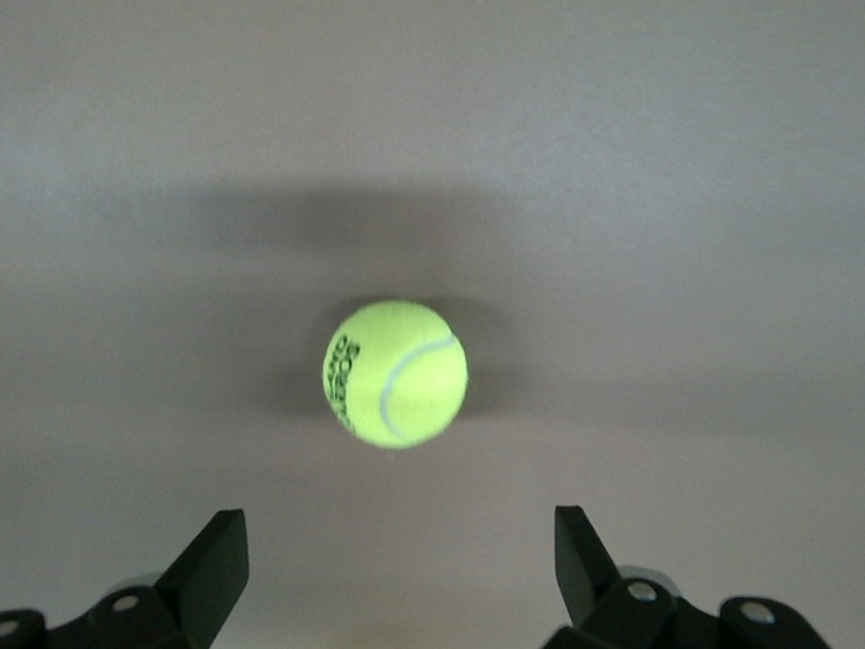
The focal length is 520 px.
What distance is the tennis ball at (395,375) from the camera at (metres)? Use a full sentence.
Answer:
The camera sees the tennis ball at (395,375) at a depth of 0.210 m.
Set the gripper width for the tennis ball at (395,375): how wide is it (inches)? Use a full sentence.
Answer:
The real width of the tennis ball at (395,375) is roughly 2.4 in.
